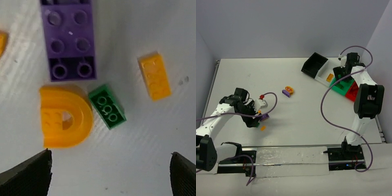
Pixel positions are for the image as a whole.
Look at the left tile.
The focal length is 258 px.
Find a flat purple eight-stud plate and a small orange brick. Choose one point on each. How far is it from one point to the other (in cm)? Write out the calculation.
Flat purple eight-stud plate: at (67, 27), depth: about 16.0 cm
Small orange brick: at (154, 76), depth: about 19.1 cm
Offset across the image: about 6.4 cm
Depth offset = 19.1 - 16.0 = 3.1 cm
Distance = sqrt(offset across the image^2 + depth offset^2) = sqrt(6.4^2 + 3.1^2) = 7.1 cm
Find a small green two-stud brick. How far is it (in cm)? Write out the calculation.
Pixel: (108, 106)
Opposite edges: (96, 88), (118, 124)
Apparent size = sqrt((118 - 96)^2 + (124 - 88)^2) = 42 px
Physical size: about 3.3 cm
Distance from the camera = focal length * physical size / apparent size = 258 * 3.3 / 42 = 20.3 cm
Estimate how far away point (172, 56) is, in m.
0.19
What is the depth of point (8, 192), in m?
0.10
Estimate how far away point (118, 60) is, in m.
0.19
